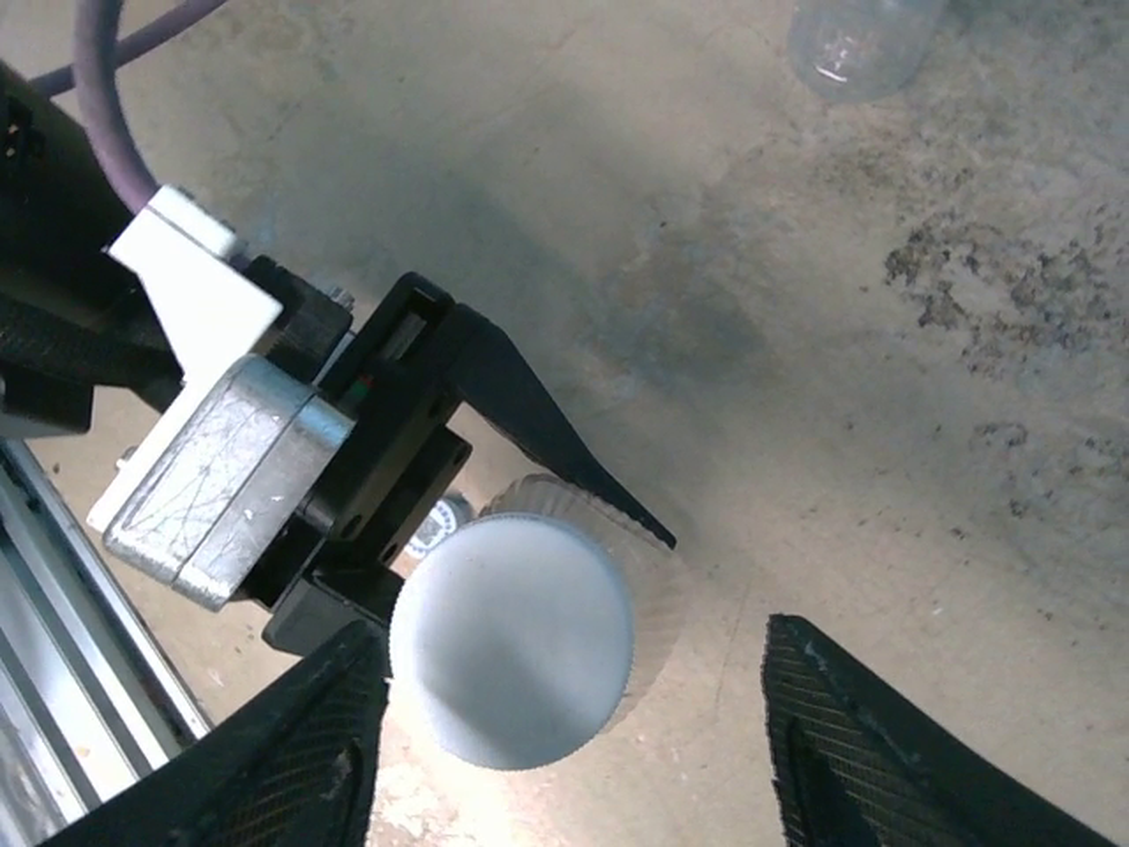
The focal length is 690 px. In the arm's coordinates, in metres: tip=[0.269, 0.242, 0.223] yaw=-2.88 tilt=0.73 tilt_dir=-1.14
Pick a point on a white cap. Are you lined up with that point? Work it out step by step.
White cap: pixel (512, 646)
Where the gripper would land, going straight down: (587, 647)
Offset right in the image ≈ -0.012 m
Offset up in the image ≈ 0.000 m
Image right, in the arm's axes = (cos(yaw), sin(yaw)) = (cos(-2.88), sin(-2.88)) = (-0.966, -0.259)
Image up, in the arm's axes = (-sin(yaw), cos(yaw)) = (0.259, -0.966)
Move = offset right · image right + offset up · image up = -0.012 · (-0.966, -0.259) + 0.000 · (0.259, -0.966) = (0.012, 0.003) m
New position = tip + move = (0.269, 0.242) + (0.012, 0.003) = (0.281, 0.245) m
Length of the move = √(0.012² + 0.003²) = 0.012 m
Lined up (within 0.02 m)? 0.012 < 0.02, so yes
